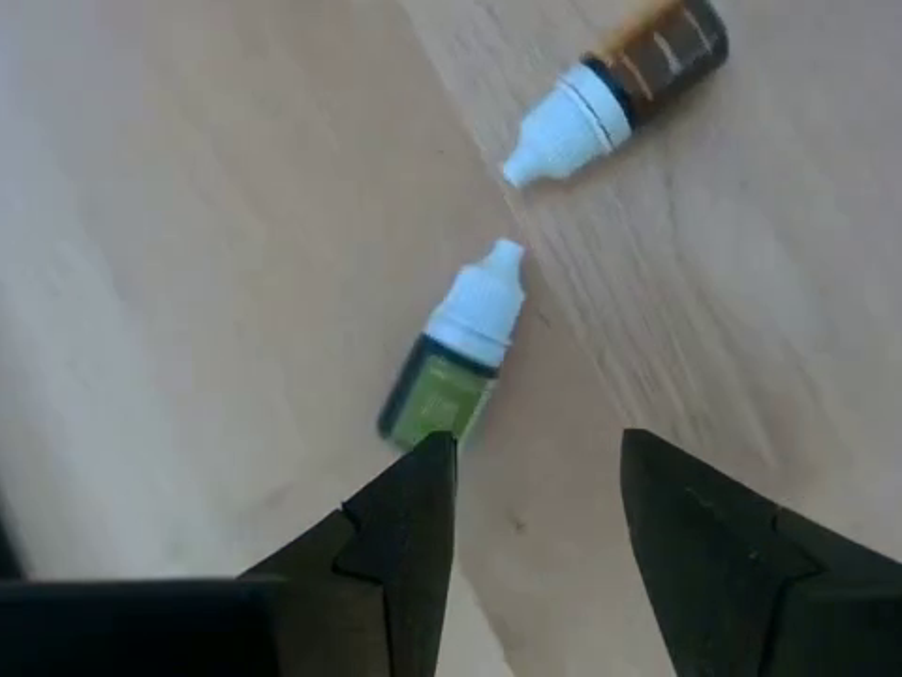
1. Drawing a vertical line through the brown-label bottle at pixel [664, 49], how many of the white cap at pixel [470, 322] and the brown-label bottle at pixel [664, 49] lie strictly to its right in the picture: none or one? Return JSON.
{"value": "none"}
2. When the wrist drifts left in the image from above the brown-label bottle at pixel [664, 49], is it going toward or away from the white cap at pixel [470, 322]? Return JSON.
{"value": "toward"}
3. Would a line sliding down from the top of the photo reach the brown-label bottle at pixel [664, 49] before the white cap at pixel [470, 322]? Return JSON.
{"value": "yes"}
4. With scissors working down from the picture's top, which of the brown-label bottle at pixel [664, 49] or the white cap at pixel [470, 322] do they reach first? Return JSON.
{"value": "the brown-label bottle"}
